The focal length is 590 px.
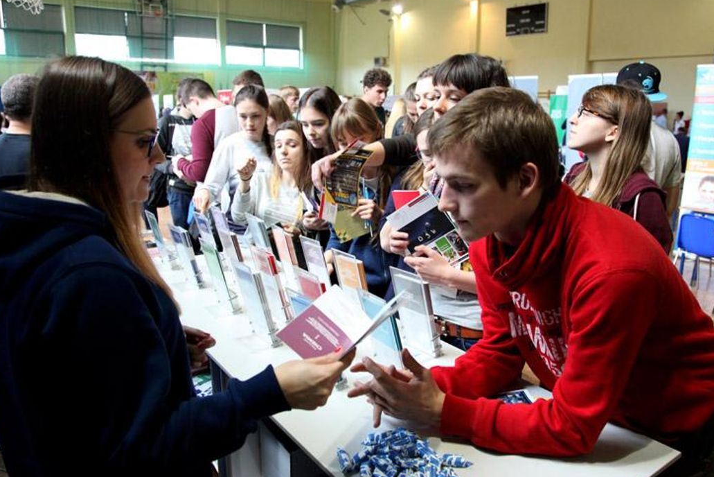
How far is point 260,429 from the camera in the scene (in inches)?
63.3

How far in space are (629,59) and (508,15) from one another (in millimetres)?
2661

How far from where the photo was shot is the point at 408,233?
179 cm

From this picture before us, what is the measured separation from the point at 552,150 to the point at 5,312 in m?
0.95

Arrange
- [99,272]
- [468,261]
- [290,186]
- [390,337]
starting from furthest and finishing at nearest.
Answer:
1. [290,186]
2. [468,261]
3. [390,337]
4. [99,272]

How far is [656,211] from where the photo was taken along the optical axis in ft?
5.79

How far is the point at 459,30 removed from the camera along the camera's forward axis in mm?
12640

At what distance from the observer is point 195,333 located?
137 cm

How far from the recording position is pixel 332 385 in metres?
1.03

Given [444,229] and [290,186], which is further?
[290,186]

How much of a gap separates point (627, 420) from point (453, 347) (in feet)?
1.84

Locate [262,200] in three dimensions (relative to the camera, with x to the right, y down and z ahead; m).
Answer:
(-0.47, -0.19, 2.88)

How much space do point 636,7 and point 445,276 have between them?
9.89m

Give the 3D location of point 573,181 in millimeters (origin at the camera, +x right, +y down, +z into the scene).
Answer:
(810, -214, 2221)

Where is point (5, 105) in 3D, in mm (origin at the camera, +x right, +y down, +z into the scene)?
(-1677, -635, 2767)

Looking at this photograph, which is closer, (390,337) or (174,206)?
(390,337)

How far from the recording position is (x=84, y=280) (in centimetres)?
79

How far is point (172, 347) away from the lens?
939mm

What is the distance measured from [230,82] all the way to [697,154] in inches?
455

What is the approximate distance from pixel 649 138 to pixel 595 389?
3.82 feet

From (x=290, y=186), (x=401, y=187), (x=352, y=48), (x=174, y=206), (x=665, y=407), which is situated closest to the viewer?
(x=665, y=407)

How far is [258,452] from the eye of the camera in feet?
5.55

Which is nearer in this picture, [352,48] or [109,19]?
[109,19]
